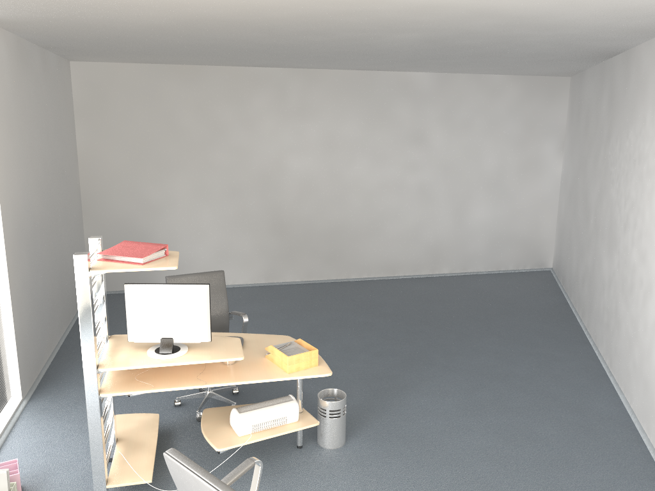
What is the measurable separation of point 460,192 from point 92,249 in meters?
6.10

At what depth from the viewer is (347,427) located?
435 centimetres

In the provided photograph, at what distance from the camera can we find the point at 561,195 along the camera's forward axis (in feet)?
28.6

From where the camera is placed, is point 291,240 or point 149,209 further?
point 291,240

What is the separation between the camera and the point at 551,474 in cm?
380

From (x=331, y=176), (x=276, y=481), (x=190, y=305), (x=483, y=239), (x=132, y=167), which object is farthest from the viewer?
(x=483, y=239)

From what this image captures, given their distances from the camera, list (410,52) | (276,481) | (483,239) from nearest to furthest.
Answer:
(276,481) → (410,52) → (483,239)

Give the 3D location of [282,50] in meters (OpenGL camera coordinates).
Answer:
(-0.46, 1.97, -5.74)

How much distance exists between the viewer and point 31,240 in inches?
200

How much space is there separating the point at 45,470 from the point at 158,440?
745 millimetres

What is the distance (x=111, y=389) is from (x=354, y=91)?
563 cm

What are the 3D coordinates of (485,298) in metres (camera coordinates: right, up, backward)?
(2.13, -0.71, -7.62)

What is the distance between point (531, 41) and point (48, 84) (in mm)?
4773

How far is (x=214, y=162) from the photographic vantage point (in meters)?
7.61

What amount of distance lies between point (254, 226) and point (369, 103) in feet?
7.69

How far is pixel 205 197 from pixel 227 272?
108 centimetres

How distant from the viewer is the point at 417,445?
4121 mm

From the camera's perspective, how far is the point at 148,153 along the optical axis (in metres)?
7.40

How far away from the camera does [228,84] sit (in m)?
7.44

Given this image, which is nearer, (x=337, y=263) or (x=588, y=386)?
(x=588, y=386)

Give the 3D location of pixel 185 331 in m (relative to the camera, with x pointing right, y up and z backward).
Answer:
(-0.87, -0.53, -3.49)

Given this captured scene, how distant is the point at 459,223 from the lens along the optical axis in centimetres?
862

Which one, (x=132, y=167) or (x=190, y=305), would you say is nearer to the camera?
(x=190, y=305)
